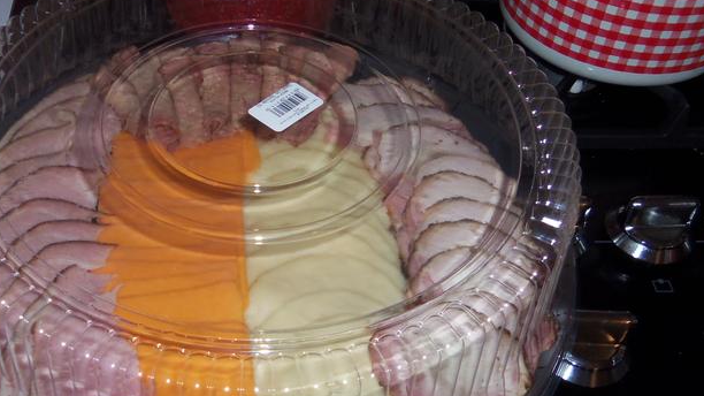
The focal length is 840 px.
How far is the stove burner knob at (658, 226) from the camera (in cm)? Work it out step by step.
Endpoints: (605, 225), (692, 225)
Actual size ≈ 6.6 cm
Apparent size = 692 − 605 = 87 px
Distance from the camera = focal length × actual size ÷ apparent size = 840 × 6.6 ÷ 87 = 63.7 cm
